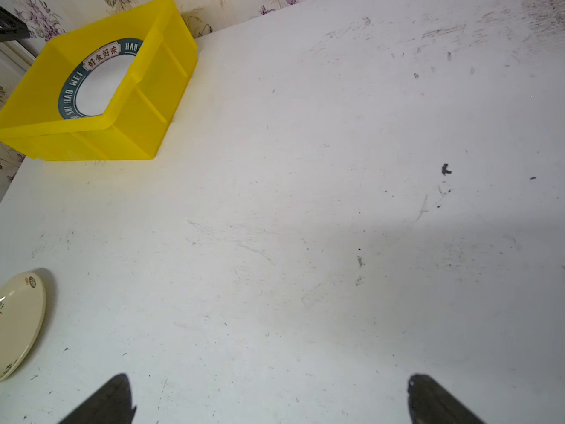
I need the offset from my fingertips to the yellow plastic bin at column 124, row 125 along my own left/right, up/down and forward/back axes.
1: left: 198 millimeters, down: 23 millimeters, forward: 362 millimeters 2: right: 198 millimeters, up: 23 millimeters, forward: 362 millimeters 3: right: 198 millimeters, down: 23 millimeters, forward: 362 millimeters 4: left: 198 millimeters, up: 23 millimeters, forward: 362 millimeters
4
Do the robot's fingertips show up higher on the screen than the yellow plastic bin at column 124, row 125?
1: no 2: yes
1
